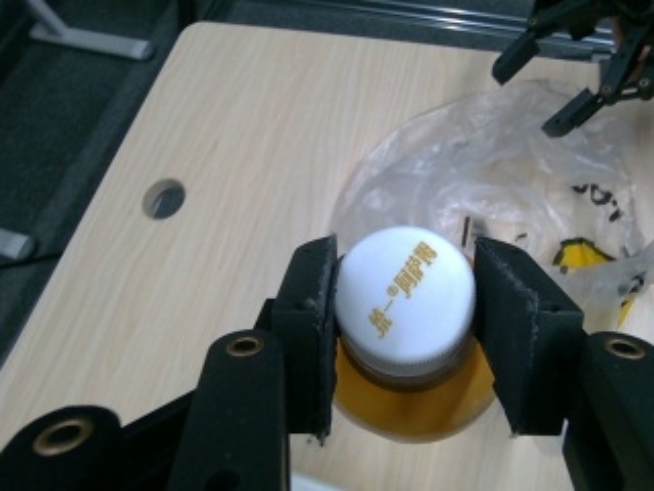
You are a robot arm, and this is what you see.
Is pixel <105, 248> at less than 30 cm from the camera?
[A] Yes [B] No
B
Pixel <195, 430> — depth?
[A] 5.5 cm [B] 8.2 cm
A
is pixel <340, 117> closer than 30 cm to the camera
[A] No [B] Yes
A
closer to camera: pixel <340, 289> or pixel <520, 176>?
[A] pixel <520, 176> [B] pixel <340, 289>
B
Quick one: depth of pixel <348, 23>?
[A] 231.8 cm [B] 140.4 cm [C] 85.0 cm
B
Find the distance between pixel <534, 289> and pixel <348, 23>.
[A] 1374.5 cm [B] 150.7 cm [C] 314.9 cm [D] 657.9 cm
B
